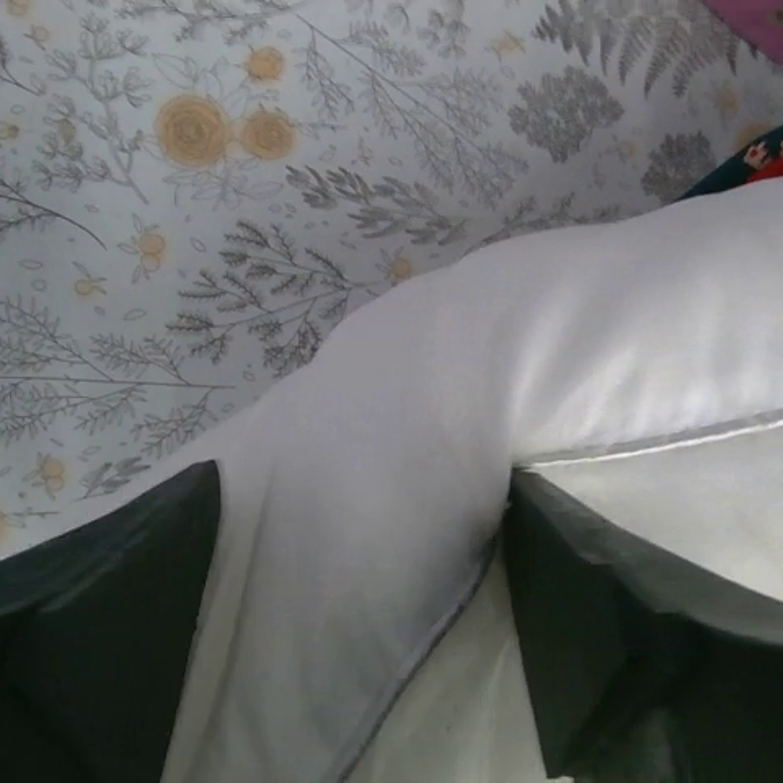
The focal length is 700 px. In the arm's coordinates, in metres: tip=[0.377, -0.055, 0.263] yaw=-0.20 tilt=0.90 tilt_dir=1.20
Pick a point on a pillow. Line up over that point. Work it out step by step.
Pillow: pixel (715, 310)
Spot straight below the gripper: (355, 487)
Offset right in the image ≈ 0.083 m
Offset up in the image ≈ 0.040 m
Image right, in the arm's axes = (cos(yaw), sin(yaw)) = (cos(-0.20), sin(-0.20)) = (0.980, -0.199)
Image up, in the arm's axes = (-sin(yaw), cos(yaw)) = (0.199, 0.980)
Move = offset right · image right + offset up · image up = 0.083 · (0.980, -0.199) + 0.040 · (0.199, 0.980) = (0.089, 0.023) m
Target = tip + move = (0.377, -0.055) + (0.089, 0.023) = (0.466, -0.032) m
Length of the move = √(0.089² + 0.023²) = 0.092 m
Already lined up (within 0.02 m)? 0.092 ≥ 0.02, so no
